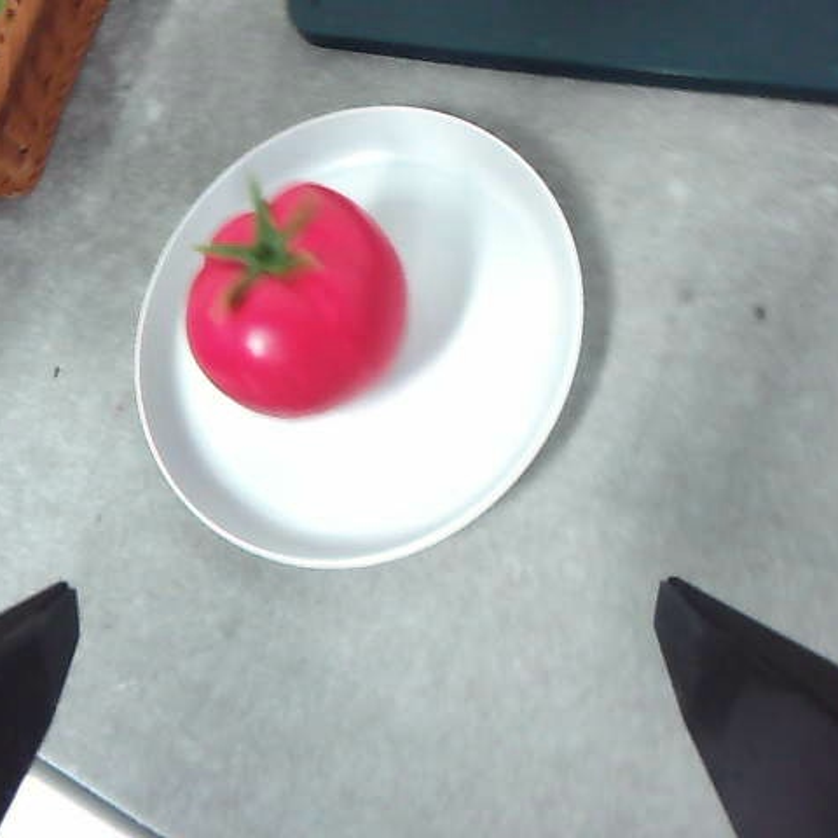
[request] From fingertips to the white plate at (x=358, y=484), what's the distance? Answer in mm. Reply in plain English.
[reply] The Euclidean distance from the gripper fingertips to the white plate is 182mm.
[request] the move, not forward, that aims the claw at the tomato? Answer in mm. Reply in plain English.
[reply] The alignment correction needed for the tomato in the end effector's frame is 23mm to the left and 13mm up.
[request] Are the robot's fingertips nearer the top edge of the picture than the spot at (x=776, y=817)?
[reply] Yes.
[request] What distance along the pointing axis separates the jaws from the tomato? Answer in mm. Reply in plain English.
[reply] To be level with the tomato, the gripper must still advance 143mm.
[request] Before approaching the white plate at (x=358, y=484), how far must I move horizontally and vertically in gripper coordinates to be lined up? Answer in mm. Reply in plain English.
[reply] To line the gripper up with the white plate at (x=358, y=484) in its own frame, it should move 4mm to the left and 63mm down.
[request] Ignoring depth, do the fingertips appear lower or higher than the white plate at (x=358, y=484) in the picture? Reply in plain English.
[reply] In the picture, the fingertips appear lower than the white plate at (x=358, y=484).
